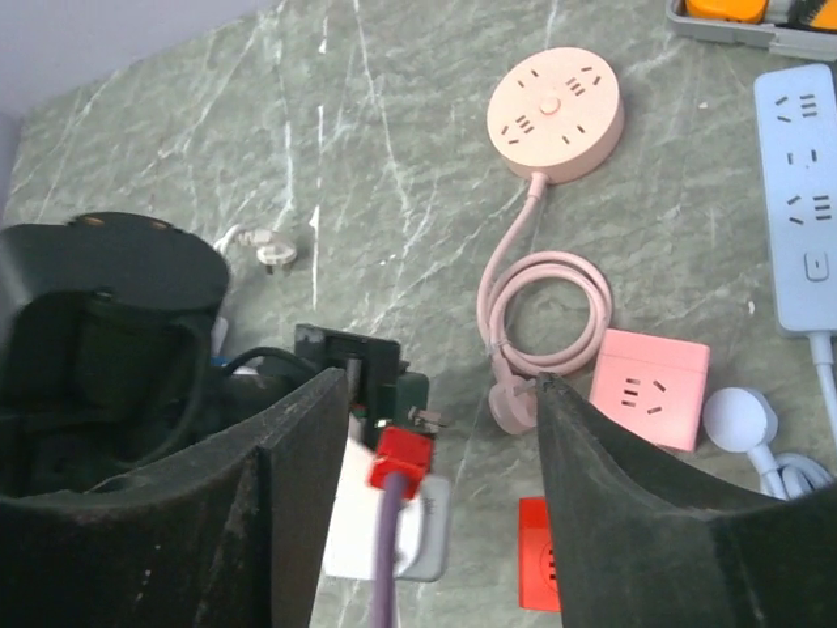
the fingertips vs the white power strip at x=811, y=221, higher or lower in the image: lower
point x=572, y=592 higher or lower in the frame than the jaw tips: lower
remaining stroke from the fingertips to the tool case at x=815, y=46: 28.0 centimetres
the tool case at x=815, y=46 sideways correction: 23.1 centimetres right
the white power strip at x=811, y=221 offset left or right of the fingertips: 21.3 centimetres right
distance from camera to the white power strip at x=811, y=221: 33.5 centimetres
